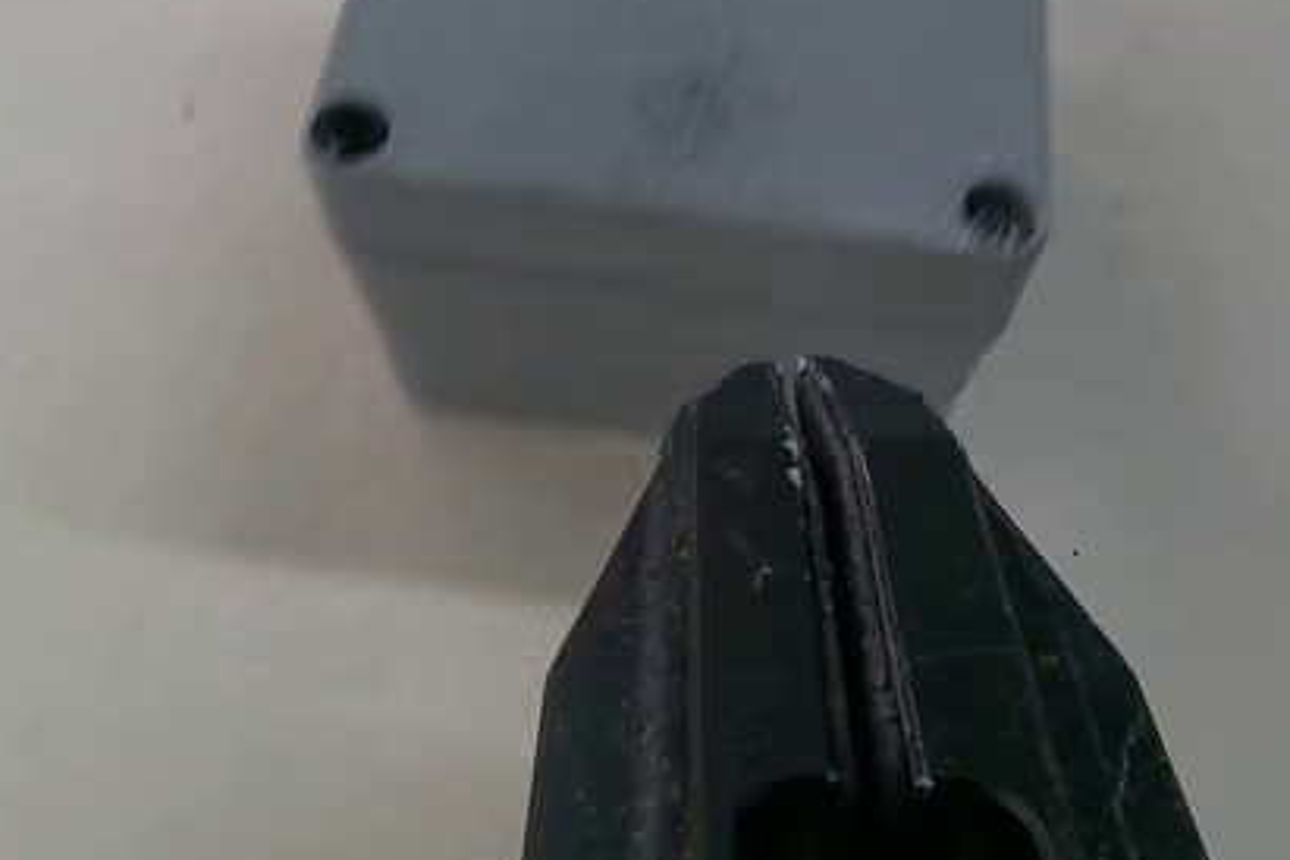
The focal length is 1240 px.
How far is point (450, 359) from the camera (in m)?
0.15
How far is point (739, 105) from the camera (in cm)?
11.8
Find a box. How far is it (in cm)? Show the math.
Pixel: (682, 98)
Edge pixels: (342, 14), (1046, 97)
Span in pixels = √((1046 − 342)² + (97 − 14)²) = 709 px
Physical span ≈ 7.0 cm
Distance from the camera = focal length × physical span ÷ span in pixels = 1240 × 7.0 ÷ 709 = 12.2 cm
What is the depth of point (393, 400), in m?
0.17
